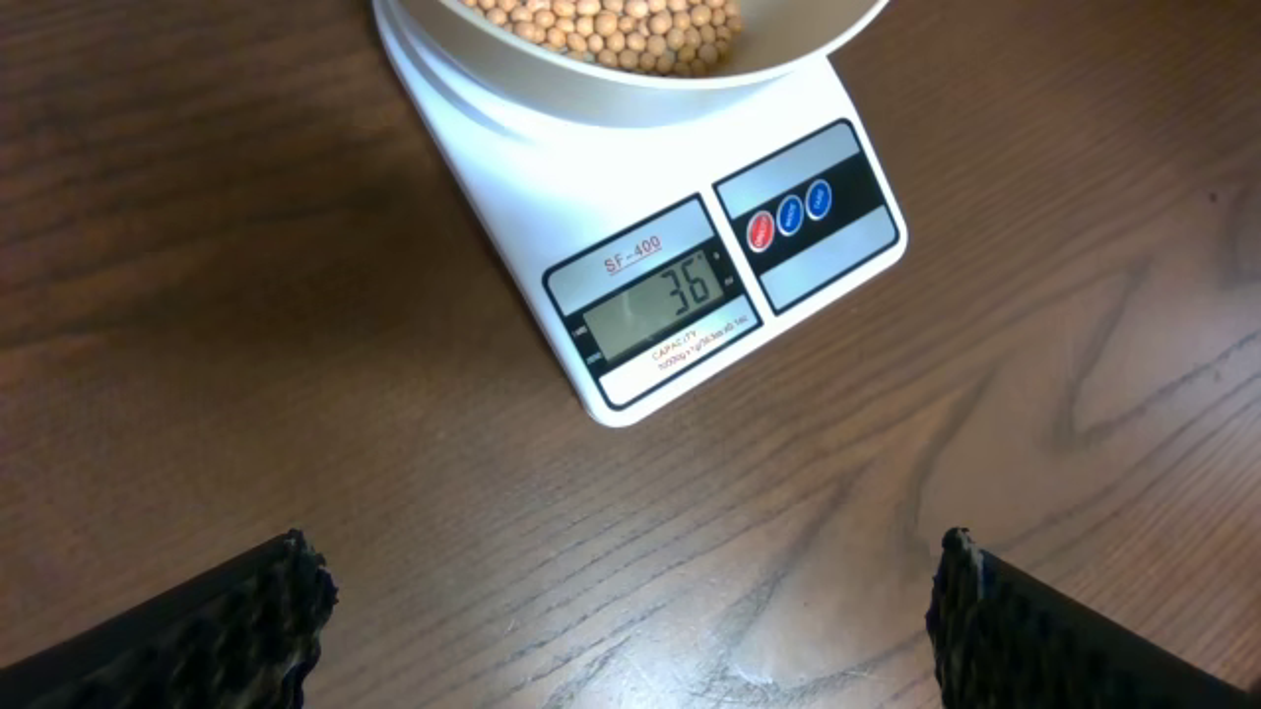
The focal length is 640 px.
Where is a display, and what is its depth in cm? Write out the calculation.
Position in the image: (680, 288)
Edge pixels: (593, 338), (713, 272)
Size in pixels = sqrt((713 - 593)**2 + (338 - 272)**2) = 137 px
Real size ~ 5.1 cm
Distance from the camera = focal length * real size / size in pixels = 640 * 5.1 / 137 = 23.8 cm
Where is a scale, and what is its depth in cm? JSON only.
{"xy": [684, 233], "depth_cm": 23.2}
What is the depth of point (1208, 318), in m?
0.316
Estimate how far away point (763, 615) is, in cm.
24.4
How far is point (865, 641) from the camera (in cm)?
25.3
